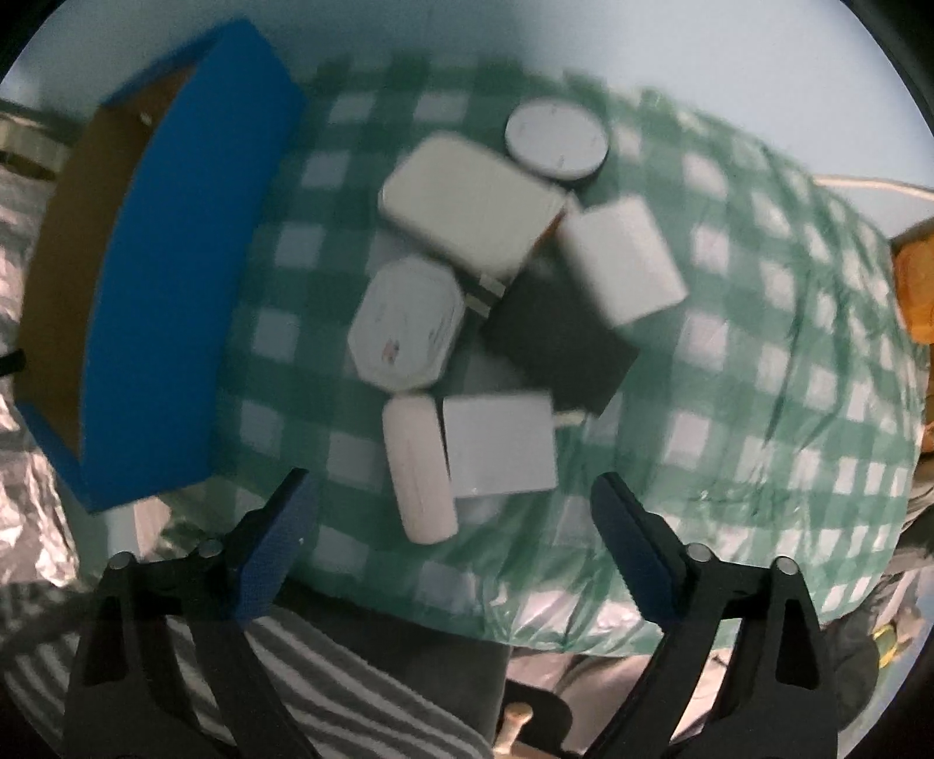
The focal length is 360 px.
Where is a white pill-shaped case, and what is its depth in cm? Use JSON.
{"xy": [418, 467], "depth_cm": 15.9}
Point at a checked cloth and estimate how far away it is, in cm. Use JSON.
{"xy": [759, 409], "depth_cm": 16.5}
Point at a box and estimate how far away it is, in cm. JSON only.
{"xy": [158, 281], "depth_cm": 13.9}
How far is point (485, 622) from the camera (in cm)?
18.2
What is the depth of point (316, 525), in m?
0.198
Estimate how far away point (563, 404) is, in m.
0.152
